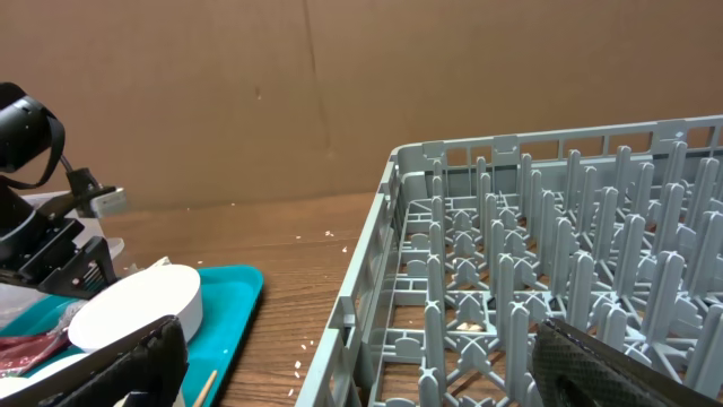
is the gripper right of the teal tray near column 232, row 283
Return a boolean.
True
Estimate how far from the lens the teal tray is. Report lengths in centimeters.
~45.2 centimetres.
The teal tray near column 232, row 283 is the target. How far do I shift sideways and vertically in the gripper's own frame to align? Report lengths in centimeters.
15.8 centimetres left, then 20.7 centimetres down.
